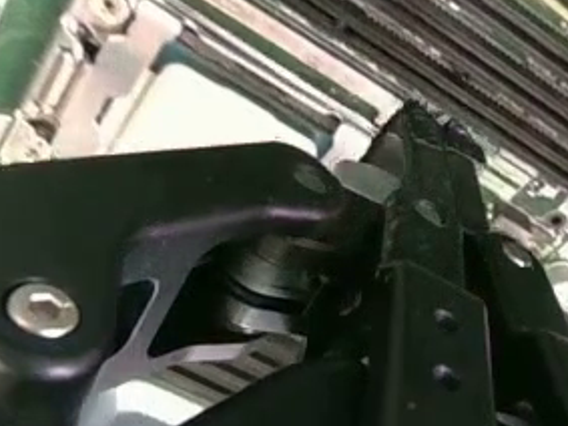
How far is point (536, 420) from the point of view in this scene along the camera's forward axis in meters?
0.09

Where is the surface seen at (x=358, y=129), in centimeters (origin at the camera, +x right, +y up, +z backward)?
(1.7, 1.9, -17.6)

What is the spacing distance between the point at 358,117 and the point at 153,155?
0.09m

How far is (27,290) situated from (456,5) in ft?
0.37

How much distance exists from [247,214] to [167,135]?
0.285 feet

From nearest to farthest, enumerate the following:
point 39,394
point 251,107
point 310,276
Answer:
point 39,394, point 310,276, point 251,107

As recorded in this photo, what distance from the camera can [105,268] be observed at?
0.08 metres

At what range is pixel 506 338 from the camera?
102 millimetres

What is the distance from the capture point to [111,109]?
18.0cm

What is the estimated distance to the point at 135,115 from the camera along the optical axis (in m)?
0.18

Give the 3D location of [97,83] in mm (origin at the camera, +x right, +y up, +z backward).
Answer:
(-40, 28, -177)

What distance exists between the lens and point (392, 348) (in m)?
0.08

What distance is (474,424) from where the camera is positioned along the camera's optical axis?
0.249 feet

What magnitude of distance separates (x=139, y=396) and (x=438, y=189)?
0.506 ft

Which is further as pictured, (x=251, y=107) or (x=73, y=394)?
(x=251, y=107)

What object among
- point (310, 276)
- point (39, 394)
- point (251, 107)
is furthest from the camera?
point (251, 107)

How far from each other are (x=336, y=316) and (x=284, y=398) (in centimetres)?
3.1

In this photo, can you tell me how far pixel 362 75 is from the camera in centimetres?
17.1

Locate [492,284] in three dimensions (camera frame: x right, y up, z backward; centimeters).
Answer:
(2.9, -1.0, -11.0)

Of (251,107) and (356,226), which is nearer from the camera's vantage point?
(356,226)

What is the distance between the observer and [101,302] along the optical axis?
76 mm

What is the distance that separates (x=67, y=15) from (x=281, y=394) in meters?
0.12
